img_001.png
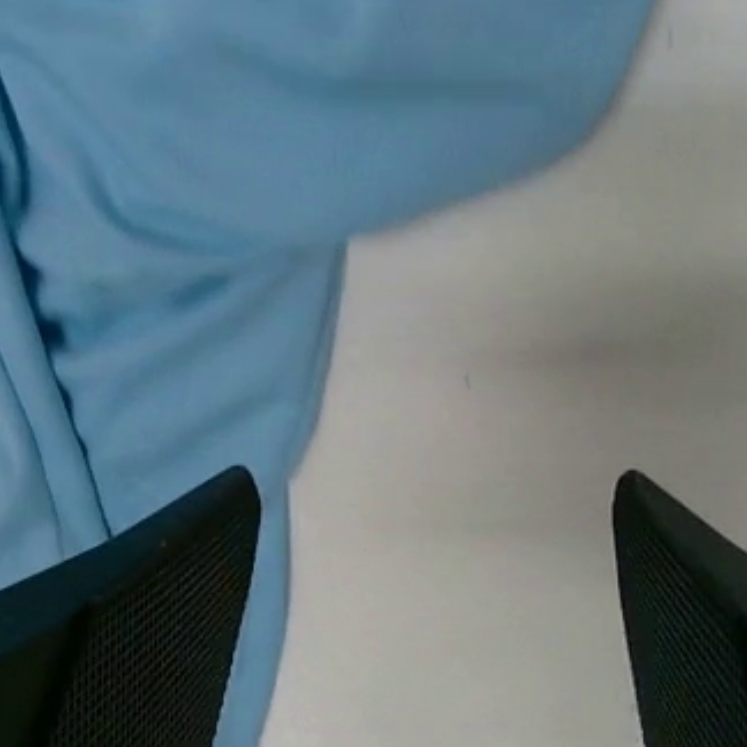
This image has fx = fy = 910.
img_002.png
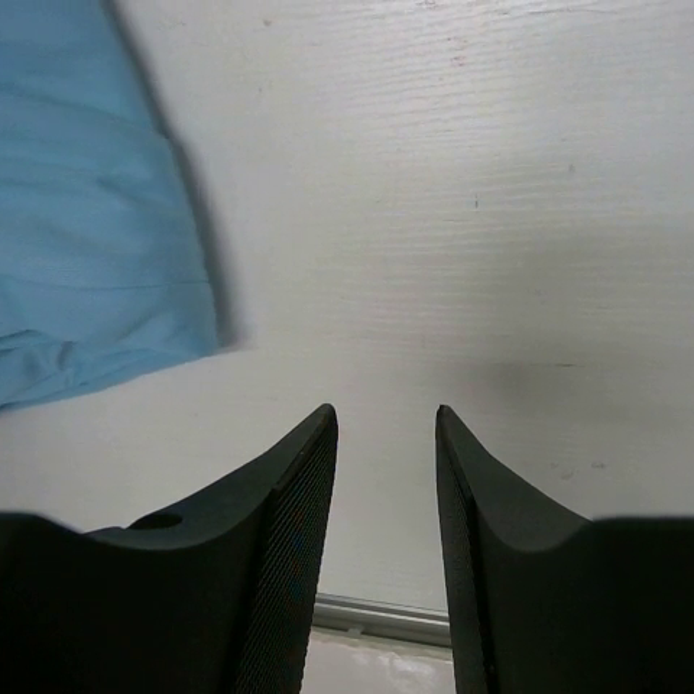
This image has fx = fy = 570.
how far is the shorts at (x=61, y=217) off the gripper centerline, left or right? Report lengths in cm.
15.1 centimetres left.

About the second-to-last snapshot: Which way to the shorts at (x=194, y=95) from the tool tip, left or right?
Left for the shorts at (x=194, y=95).

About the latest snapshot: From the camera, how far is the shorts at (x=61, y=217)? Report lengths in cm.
Its depth is about 25.2 centimetres.

